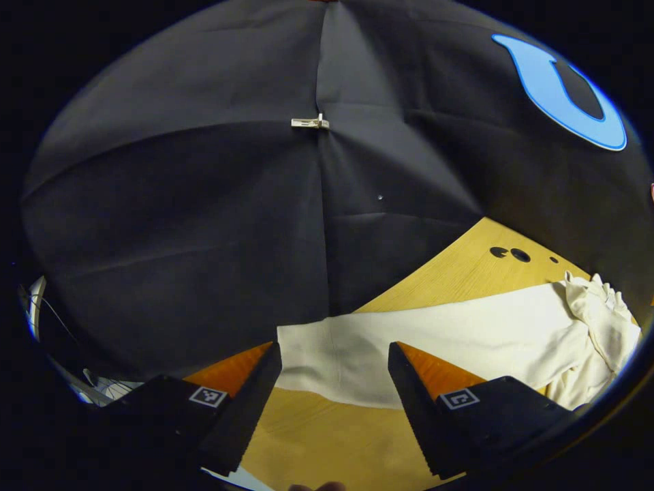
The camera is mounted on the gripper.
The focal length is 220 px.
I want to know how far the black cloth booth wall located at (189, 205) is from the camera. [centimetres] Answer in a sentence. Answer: The distance from the camera to the black cloth booth wall located at (189, 205) is 42.9 centimetres.
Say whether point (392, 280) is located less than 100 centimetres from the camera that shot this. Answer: yes
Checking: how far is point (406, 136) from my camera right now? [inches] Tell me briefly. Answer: The range from the camera to point (406, 136) is 18.8 inches.
